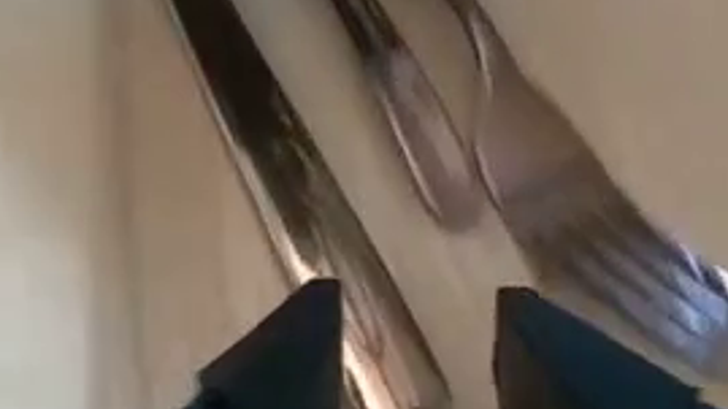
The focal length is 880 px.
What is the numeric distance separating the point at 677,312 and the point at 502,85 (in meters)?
0.052

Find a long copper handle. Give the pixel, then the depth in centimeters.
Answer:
(263, 155), 14.9 centimeters

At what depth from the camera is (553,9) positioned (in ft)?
0.604

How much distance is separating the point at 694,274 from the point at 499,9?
6.6cm

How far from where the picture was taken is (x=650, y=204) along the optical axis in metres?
0.161

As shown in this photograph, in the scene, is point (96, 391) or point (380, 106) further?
point (380, 106)

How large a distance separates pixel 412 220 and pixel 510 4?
6.0 centimetres

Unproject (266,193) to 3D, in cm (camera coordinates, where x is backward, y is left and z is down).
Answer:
(-14.5, 1.6, -0.2)

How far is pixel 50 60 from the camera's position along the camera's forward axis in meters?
0.152

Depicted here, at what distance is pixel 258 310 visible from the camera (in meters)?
0.135

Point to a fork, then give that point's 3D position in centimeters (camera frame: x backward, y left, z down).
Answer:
[642,245], at (-15.3, -4.8, 0.7)

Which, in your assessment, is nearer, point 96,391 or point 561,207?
point 96,391

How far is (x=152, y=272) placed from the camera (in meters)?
0.135

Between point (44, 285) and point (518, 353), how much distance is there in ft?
0.241

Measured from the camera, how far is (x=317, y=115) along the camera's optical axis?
0.515 feet

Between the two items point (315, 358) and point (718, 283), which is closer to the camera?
point (315, 358)

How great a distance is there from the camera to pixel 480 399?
134 mm

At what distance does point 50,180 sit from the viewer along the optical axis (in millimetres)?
140

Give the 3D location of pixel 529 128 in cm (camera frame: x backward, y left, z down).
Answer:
(-16.3, -3.0, -1.4)
